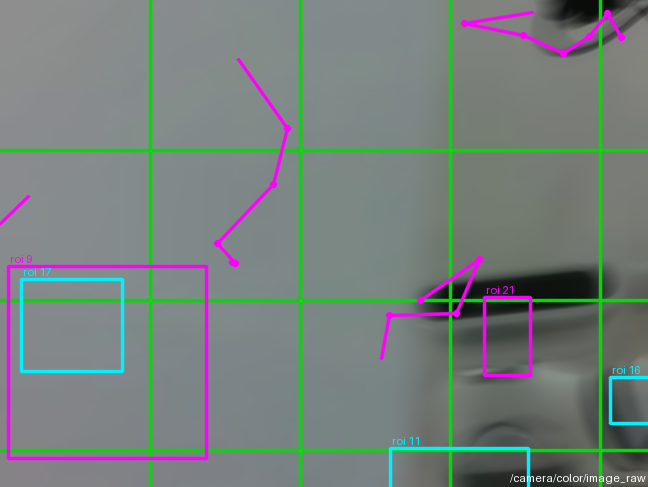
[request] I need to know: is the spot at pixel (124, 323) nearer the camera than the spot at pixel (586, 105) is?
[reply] Yes.
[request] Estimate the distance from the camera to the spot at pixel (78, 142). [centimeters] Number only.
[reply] 90.8
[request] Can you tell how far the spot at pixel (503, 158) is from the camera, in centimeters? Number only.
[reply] 181.1
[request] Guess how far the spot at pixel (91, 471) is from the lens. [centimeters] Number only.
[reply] 88.6
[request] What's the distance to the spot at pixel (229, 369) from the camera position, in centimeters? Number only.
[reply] 88.5
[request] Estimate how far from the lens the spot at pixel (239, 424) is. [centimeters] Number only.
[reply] 88.1
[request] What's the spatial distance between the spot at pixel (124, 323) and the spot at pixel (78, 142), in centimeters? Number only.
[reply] 15.7
